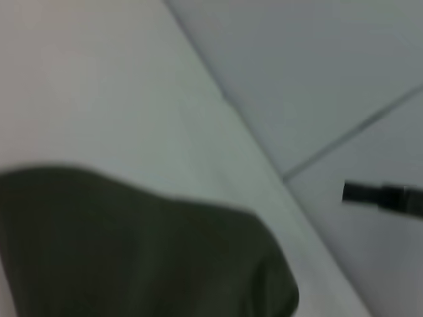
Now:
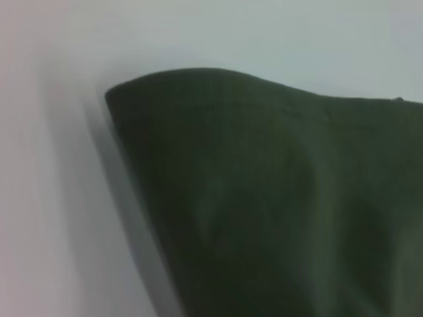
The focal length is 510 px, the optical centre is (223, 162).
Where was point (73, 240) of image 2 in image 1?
out of view
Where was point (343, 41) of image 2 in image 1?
[180, 168]
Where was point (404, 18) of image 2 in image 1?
[228, 156]
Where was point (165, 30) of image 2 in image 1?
[44, 149]
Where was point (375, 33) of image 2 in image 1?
[205, 165]
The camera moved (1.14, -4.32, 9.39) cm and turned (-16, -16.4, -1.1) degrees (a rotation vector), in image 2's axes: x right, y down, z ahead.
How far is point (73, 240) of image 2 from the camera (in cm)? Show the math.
Match in image 1: out of view, so can't triangulate
Estimated depth ≈ 18.4 cm
